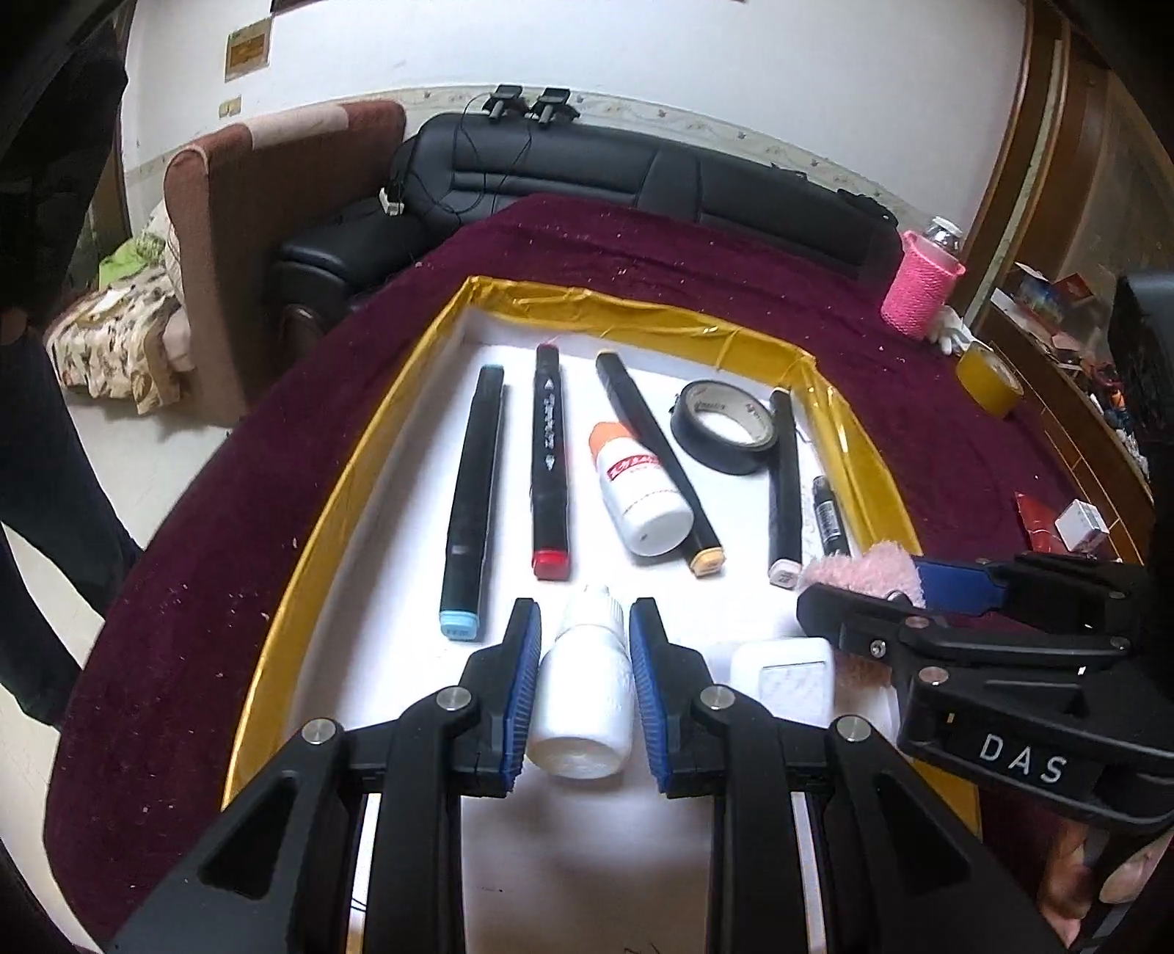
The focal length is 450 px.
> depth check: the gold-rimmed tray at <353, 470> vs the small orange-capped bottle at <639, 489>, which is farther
small orange-capped bottle
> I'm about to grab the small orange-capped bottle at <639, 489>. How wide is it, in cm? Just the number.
3
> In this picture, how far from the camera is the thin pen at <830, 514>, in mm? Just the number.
202
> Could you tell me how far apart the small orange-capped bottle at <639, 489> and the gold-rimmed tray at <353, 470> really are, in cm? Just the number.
10
